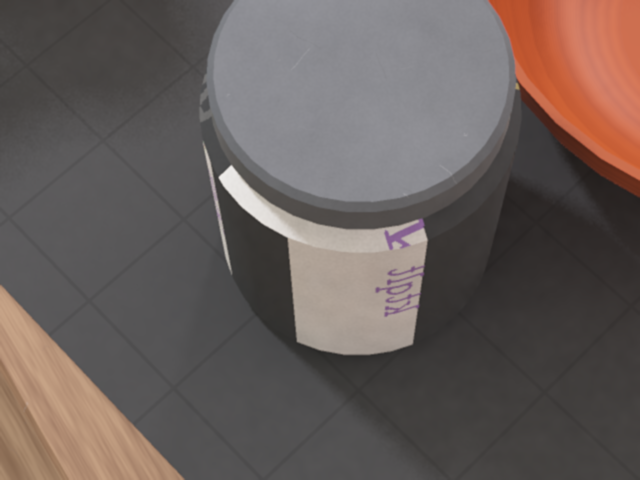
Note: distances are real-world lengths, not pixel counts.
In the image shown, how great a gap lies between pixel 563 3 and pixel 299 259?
17.0 centimetres

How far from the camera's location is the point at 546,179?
18.84 inches

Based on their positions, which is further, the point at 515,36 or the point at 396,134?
the point at 515,36

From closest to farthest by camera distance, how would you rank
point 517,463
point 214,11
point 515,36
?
point 517,463, point 515,36, point 214,11

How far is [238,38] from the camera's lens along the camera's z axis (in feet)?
1.226

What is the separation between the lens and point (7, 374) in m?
0.455

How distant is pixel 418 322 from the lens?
16.99 inches

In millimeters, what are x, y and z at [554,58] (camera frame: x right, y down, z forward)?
(81, -63, 482)

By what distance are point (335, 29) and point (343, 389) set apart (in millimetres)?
129

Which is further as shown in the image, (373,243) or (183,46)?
(183,46)

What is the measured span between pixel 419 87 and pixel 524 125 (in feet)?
0.420

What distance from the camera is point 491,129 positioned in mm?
362

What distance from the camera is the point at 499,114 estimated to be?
36.4 centimetres

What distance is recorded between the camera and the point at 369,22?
0.375 m

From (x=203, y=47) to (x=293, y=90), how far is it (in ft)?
0.464

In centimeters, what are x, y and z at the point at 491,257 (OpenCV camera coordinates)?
(5.7, 0.6, 46.7)

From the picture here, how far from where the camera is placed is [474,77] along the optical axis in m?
0.368
